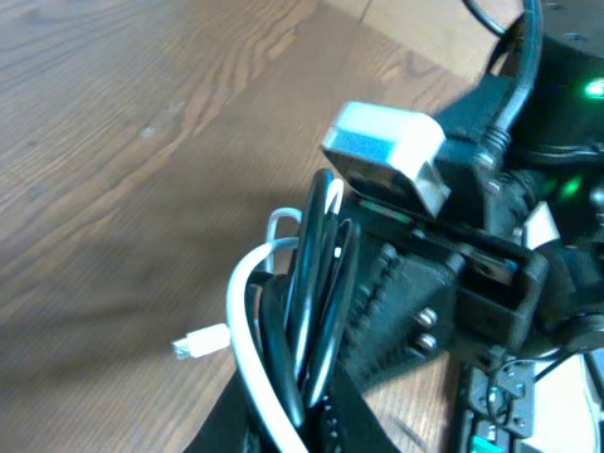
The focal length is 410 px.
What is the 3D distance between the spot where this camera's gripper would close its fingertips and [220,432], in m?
0.036

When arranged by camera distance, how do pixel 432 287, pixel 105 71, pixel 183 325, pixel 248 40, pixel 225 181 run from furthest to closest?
pixel 248 40 > pixel 105 71 > pixel 225 181 > pixel 183 325 > pixel 432 287

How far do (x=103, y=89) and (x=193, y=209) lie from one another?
20.5 cm

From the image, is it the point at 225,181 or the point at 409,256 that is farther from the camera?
the point at 225,181

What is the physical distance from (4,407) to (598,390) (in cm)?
190.0

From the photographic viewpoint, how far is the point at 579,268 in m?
0.330

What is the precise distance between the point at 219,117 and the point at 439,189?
0.420 meters

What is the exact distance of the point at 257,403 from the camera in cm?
6.7

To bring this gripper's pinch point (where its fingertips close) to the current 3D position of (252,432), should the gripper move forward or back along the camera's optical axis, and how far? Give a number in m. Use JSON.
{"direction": "back", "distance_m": 0.030}

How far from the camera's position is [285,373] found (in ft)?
0.243

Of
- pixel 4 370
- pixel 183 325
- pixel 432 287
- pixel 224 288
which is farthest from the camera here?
pixel 224 288

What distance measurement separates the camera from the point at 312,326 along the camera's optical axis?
0.083m

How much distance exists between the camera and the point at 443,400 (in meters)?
0.412

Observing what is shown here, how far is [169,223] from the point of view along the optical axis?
0.422m

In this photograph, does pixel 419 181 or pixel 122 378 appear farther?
pixel 122 378

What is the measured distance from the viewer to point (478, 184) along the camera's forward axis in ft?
0.538

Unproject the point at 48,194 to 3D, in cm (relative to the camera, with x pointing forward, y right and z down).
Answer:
(39.4, -25.2, -3.2)

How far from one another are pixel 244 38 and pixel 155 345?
51.4 cm

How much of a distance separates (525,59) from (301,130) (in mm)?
423

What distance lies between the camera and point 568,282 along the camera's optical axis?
1.091 feet

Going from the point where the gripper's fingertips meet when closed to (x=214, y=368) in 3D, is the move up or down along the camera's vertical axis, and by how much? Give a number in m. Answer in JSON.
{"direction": "down", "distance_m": 0.090}

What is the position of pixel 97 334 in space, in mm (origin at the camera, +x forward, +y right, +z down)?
(338, -173, 91)

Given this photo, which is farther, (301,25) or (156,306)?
(301,25)

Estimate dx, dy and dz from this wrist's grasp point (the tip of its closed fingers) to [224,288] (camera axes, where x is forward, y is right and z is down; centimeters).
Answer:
(30.6, -7.3, 2.7)

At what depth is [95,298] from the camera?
1.160 ft

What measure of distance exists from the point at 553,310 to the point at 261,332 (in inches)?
13.44

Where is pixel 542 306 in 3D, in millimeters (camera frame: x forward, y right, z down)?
(350, 204, 68)
